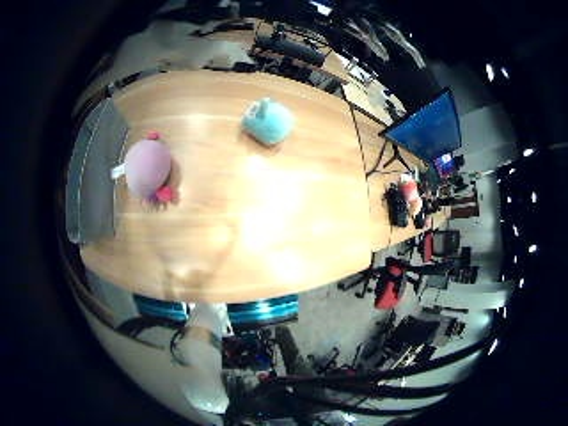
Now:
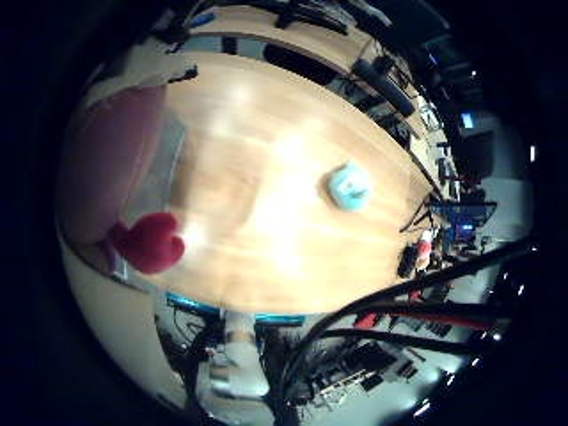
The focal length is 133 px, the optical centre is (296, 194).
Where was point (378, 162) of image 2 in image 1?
[303, 106]
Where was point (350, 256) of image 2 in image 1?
[307, 200]
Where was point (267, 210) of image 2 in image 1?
[190, 166]
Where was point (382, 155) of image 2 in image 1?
[306, 101]
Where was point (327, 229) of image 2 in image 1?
[262, 172]
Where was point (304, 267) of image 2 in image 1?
[248, 222]
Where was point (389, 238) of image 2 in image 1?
[353, 176]
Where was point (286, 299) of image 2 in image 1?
[244, 273]
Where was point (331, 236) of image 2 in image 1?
[269, 180]
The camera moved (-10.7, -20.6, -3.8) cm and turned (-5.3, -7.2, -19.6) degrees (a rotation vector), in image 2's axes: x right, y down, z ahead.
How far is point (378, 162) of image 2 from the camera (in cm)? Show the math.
In image 1: (303, 106)
Lens distortion: too large to triangulate
Depth by eye ≈ 42.6 cm
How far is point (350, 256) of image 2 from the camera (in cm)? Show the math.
In image 1: (307, 200)
Lens distortion: too large to triangulate
Depth by eye ≈ 40.4 cm
